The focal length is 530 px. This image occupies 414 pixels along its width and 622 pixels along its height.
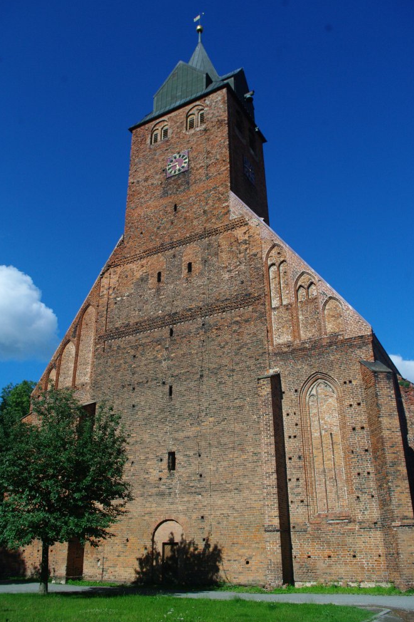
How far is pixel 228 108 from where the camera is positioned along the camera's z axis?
22.9 metres

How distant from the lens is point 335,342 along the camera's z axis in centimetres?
1572

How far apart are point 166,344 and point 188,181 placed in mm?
7332

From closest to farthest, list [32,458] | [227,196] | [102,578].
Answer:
[32,458] → [102,578] → [227,196]

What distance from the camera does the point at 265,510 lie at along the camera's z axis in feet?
47.1

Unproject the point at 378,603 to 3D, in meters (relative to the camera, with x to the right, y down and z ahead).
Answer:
(3.50, 5.97, 10.75)

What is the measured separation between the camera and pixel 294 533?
1433cm

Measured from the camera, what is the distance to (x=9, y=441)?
14.0 meters

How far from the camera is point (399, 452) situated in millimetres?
13343

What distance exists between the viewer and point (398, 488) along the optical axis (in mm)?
13036

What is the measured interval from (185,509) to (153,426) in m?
2.97

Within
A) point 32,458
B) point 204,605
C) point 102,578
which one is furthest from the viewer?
point 102,578

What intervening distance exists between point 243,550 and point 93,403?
25.2 feet

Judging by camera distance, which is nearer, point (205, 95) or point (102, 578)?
point (102, 578)

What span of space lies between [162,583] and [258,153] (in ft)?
63.2

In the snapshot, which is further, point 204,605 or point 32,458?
point 32,458

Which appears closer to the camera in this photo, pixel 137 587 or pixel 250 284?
pixel 137 587

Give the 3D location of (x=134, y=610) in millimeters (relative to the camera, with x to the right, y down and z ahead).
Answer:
(-1346, 5570, 9823)

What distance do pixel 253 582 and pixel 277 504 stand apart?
219 cm

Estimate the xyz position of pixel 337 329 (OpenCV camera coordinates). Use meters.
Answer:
(3.95, 0.57, 15.89)

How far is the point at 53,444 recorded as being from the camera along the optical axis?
44.3ft

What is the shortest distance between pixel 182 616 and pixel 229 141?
18.0 meters

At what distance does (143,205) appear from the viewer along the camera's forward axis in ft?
74.6
